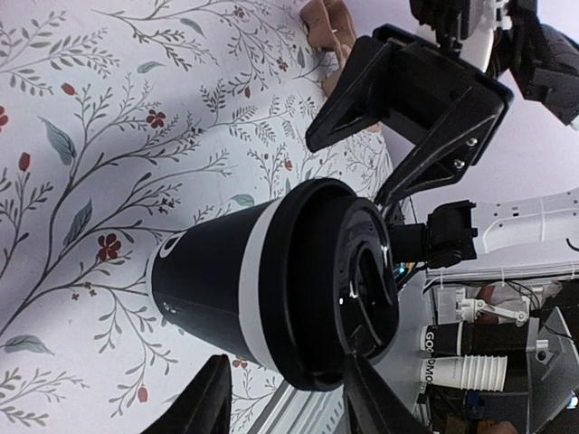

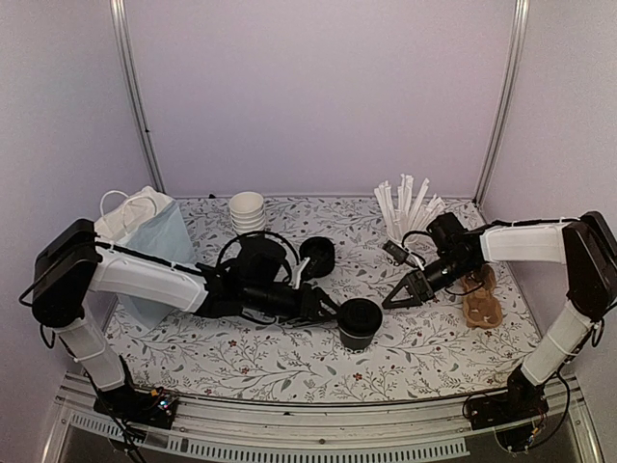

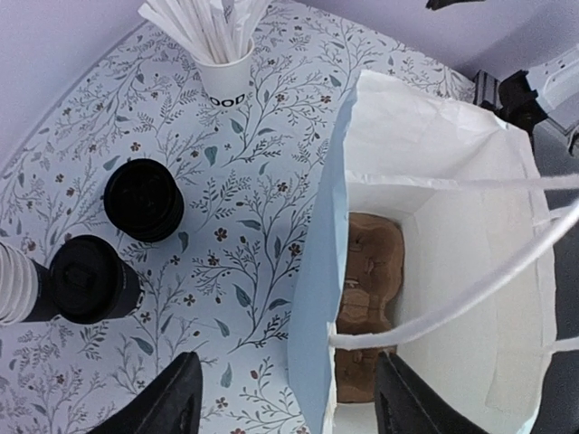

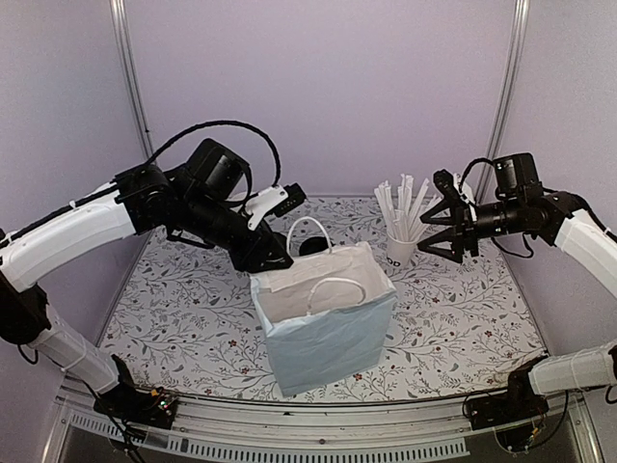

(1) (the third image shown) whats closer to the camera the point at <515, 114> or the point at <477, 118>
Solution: The point at <477, 118>.
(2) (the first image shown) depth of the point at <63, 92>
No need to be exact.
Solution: The point at <63, 92> sits about 133 mm away.
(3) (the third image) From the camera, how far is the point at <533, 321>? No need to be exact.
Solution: 139 mm.
